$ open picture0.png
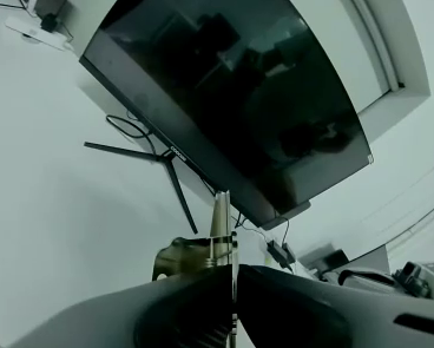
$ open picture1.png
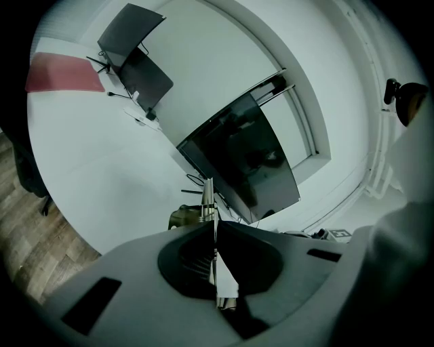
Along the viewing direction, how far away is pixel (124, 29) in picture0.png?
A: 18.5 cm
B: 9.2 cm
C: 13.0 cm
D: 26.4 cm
D
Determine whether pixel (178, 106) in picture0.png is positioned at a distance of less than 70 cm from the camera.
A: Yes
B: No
A
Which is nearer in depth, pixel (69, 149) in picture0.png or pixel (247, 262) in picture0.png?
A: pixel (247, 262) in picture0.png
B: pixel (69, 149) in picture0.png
B
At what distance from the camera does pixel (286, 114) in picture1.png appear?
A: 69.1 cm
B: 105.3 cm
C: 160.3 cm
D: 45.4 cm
A
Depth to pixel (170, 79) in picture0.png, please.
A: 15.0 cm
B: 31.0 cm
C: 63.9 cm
B
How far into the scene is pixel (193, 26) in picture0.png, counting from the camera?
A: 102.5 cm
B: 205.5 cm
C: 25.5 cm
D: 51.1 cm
C
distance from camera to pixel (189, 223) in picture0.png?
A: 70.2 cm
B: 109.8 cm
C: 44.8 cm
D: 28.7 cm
C
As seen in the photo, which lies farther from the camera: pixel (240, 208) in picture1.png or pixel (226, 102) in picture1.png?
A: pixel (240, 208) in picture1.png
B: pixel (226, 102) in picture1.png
B
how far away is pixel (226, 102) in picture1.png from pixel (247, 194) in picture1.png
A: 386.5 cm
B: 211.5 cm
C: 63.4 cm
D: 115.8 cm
C
